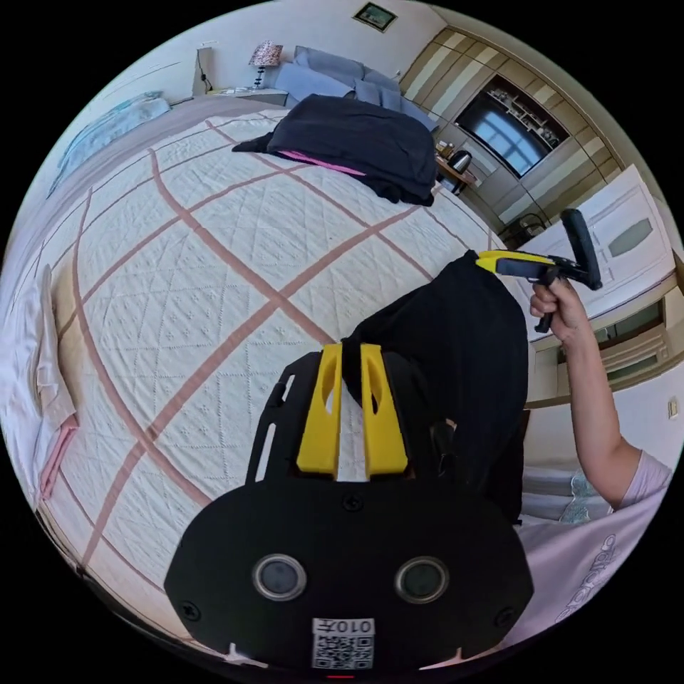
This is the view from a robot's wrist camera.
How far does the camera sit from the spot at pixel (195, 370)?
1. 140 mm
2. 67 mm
1
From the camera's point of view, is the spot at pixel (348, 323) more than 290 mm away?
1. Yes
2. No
2
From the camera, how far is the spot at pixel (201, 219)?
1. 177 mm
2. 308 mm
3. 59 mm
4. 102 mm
1
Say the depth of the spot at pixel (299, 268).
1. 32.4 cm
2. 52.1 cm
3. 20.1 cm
3
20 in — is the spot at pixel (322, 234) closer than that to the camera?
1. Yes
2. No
1
